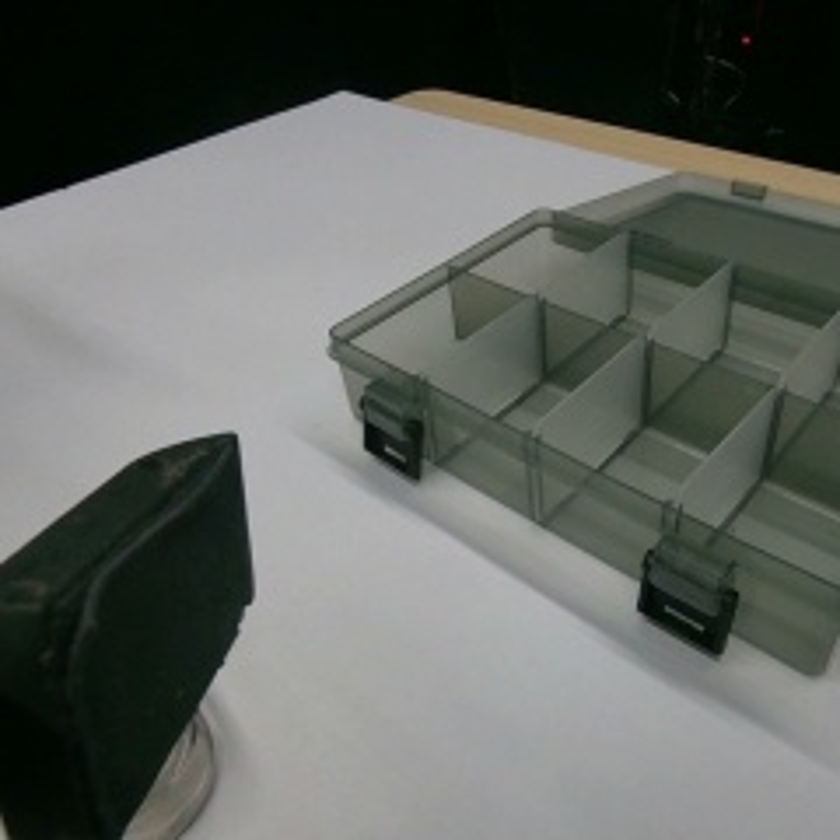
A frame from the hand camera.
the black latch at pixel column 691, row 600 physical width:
0.03 metres
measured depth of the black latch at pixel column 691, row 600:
0.21 metres
